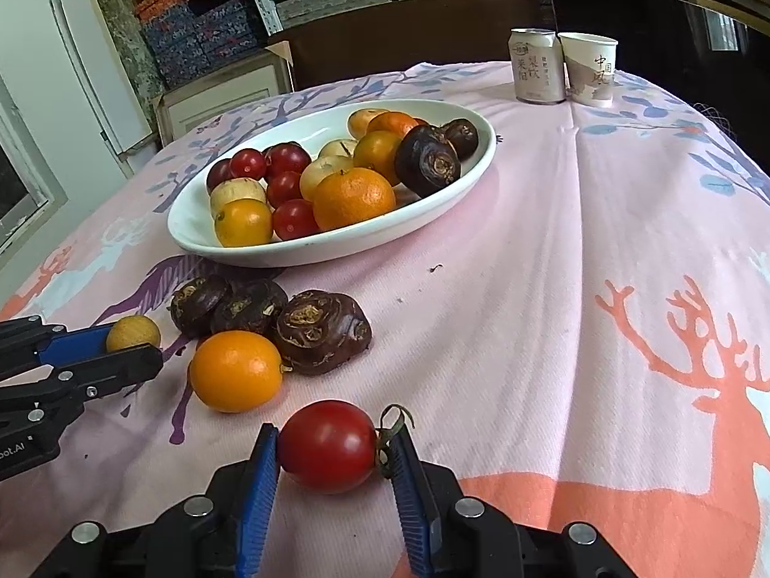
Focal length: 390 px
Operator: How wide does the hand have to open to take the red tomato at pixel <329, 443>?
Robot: 0.029 m or so.
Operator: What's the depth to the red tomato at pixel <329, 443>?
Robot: Maybe 0.106 m.
